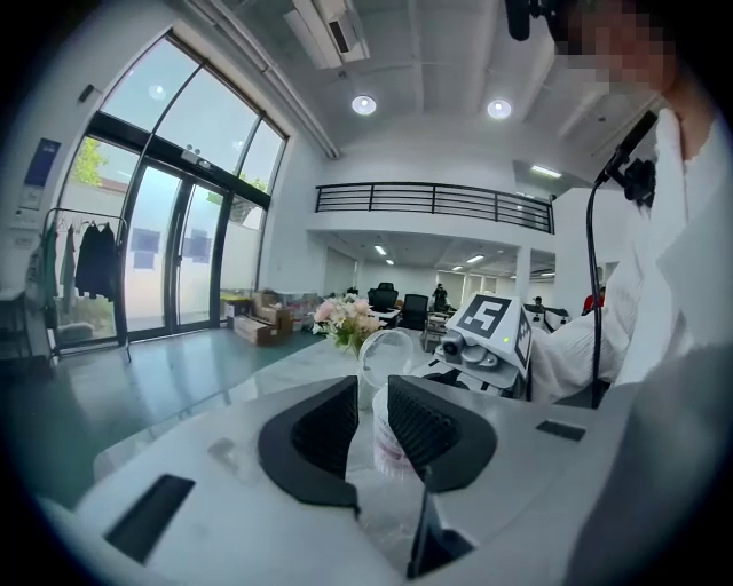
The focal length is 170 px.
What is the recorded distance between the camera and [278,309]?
2.791 meters

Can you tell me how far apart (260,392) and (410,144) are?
5437 mm

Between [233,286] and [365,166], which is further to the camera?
[365,166]

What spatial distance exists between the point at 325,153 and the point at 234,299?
14.983 feet

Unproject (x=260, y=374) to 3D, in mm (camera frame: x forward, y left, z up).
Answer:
(508, 381, -284)

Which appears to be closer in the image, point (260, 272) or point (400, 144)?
point (260, 272)

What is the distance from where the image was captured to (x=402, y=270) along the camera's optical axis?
291.40 inches

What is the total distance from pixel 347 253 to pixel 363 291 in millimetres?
1949

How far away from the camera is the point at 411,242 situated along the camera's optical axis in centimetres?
480.1

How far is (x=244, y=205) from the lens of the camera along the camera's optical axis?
8.769ft

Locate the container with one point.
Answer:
[389, 441]

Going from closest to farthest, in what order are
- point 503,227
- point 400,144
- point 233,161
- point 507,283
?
point 233,161 < point 503,227 < point 400,144 < point 507,283

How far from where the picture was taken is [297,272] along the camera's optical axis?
416.2 cm

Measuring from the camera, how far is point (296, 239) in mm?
3937

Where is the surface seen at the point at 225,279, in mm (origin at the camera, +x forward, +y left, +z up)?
(2543, 2583, 237)

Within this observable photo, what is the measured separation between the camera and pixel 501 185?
3174 millimetres

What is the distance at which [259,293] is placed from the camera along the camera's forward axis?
2.837 metres

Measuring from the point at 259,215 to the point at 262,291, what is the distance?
1602mm
